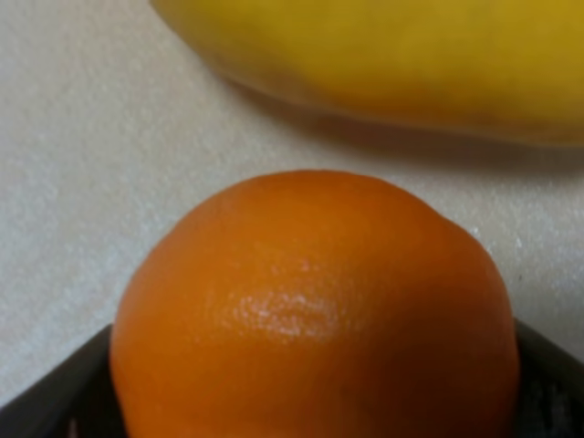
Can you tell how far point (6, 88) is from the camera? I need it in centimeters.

Roughly 11.5 centimeters from the viewpoint.

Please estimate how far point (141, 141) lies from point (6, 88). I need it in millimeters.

I'd say 29 millimeters.

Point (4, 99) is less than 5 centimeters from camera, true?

No

